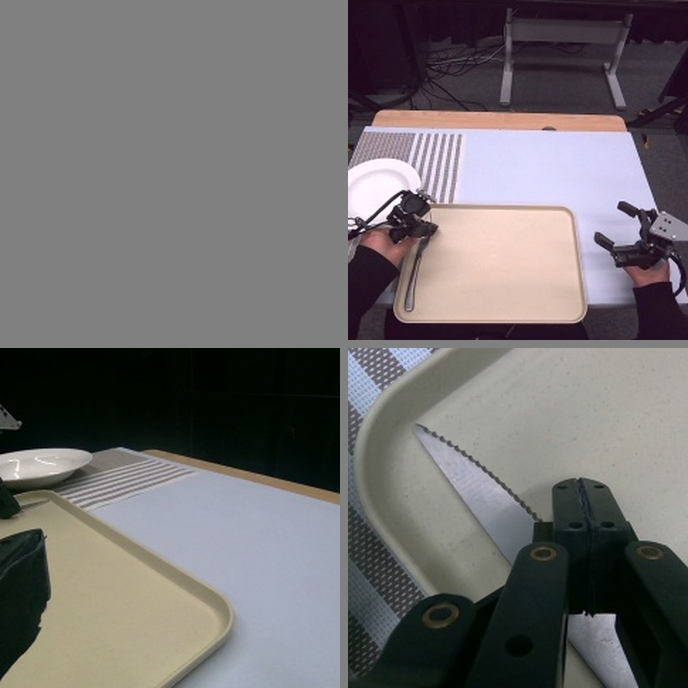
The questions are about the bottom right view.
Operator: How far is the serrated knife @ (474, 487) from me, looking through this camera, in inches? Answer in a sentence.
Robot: Along the camera's viewing axis, the serrated knife @ (474, 487) is 4.6 in out.
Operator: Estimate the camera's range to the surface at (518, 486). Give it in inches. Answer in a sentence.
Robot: The z-distance from the camera to the surface at (518, 486) is 4.6 in.
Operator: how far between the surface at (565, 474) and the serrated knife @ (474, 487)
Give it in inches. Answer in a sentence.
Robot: The surface at (565, 474) and the serrated knife @ (474, 487) sit about 1.3 in from each other.
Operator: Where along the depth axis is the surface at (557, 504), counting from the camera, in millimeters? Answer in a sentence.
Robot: The surface at (557, 504) is at a depth of 91 mm.
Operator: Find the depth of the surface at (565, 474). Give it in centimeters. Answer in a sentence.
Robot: The distance between the lens and the surface at (565, 474) is 11.5 cm.
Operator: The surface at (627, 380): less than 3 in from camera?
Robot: No.
